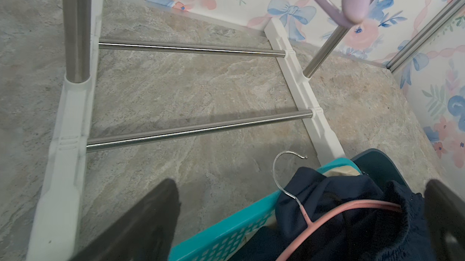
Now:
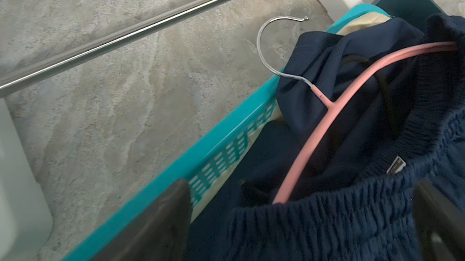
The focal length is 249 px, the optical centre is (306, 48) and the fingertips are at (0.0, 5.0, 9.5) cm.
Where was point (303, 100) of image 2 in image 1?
[293, 214]
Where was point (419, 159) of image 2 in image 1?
out of view
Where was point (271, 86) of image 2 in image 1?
[274, 198]
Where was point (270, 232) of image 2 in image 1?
out of view
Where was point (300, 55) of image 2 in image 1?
[296, 182]
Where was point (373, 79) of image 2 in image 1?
[341, 216]
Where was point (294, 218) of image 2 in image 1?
out of view
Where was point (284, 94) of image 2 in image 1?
[281, 206]
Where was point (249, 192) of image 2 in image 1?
out of view
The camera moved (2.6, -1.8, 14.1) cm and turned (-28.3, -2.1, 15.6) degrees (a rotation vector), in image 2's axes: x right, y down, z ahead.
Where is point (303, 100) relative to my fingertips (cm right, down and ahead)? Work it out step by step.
Same point in image 1: (293, 214)
Lens distortion: small, but non-square pixels can throw off triangulation
Estimated depth: about 18.9 cm
Right of the camera: about -0.2 cm
Down from the camera: about 3.7 cm
From the fingertips = (right, down, depth) - fingertips = (-0.2, 3.7, 18.9) - (0.0, 5.0, 9.5) = (-0.2, -1.3, 9.4) cm
Would the fingertips close on that exact spot? no
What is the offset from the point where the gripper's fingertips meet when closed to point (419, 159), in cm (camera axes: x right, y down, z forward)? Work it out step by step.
Same point in image 1: out of view, so can't triangulate
Estimated depth: about 14.8 cm
Right of the camera: about 6.7 cm
Down from the camera: about 6.2 cm
From the fingertips = (right, down, depth) - fingertips = (6.7, 6.2, 14.8) - (0.0, 5.0, 9.5) = (6.7, 1.2, 5.3) cm
Would the fingertips close on that exact spot? no
